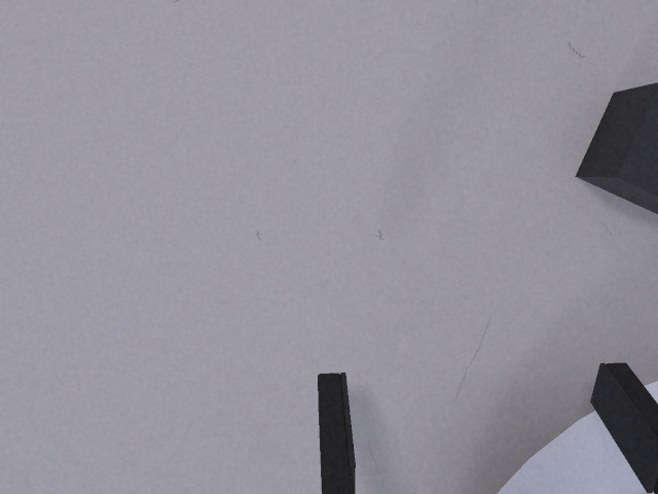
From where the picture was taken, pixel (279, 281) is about 6.2 in away.
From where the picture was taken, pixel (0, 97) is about 5.7 in away.
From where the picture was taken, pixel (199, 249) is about 6.1 in away.
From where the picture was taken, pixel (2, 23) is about 5.7 in away.
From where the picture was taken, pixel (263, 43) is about 5.9 in away.
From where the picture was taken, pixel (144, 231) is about 6.0 in away.
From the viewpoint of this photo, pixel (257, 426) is 6.4 in away.
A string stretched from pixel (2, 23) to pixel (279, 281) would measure 3.7 in.
